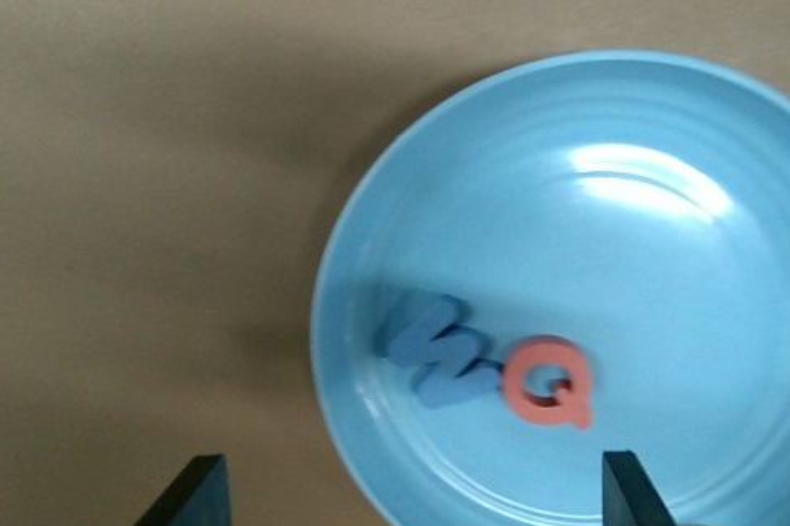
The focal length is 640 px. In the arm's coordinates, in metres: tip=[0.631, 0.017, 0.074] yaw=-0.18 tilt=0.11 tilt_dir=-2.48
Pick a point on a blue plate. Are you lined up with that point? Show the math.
Blue plate: at (639, 206)
Spot straight below the gripper: (440, 356)
Gap right in the image ~ 0.071 m
Gap up in the image ~ 0.053 m
Image right, in the arm's axes = (cos(yaw), sin(yaw)) = (cos(-0.18), sin(-0.18)) = (0.984, -0.179)
Image up, in the arm's axes = (-sin(yaw), cos(yaw)) = (0.179, 0.984)
Move = gap right * image right + gap up * image up = 0.071 * (0.984, -0.179) + 0.053 * (0.179, 0.984) = (0.079, 0.039) m
New position = tip + move = (0.631, 0.017) + (0.079, 0.039) = (0.710, 0.056) m
Distance to move = sqrt(0.079**2 + 0.039**2) = 0.088 m
Lined up (within 0.02 m)? 0.088 >= 0.02, so no
